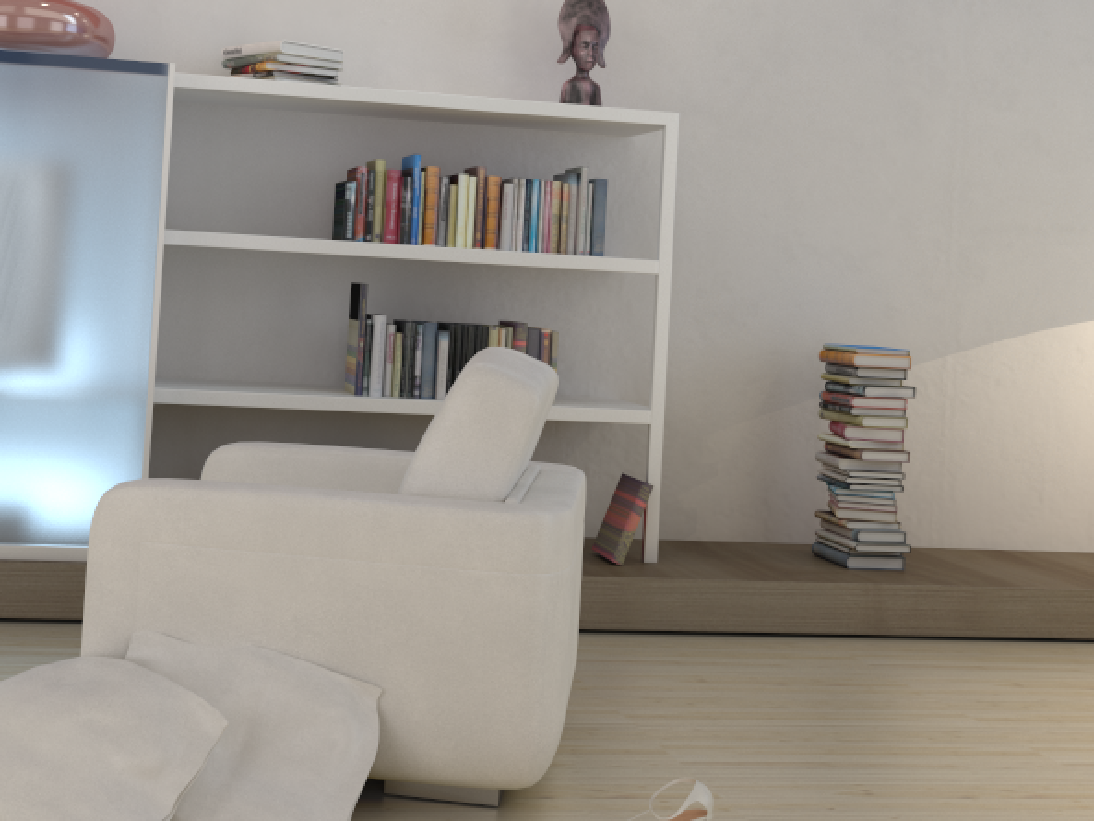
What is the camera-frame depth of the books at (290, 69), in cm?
509.8
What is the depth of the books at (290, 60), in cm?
511.7
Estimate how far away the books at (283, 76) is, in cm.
511.9
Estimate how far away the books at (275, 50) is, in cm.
511.8
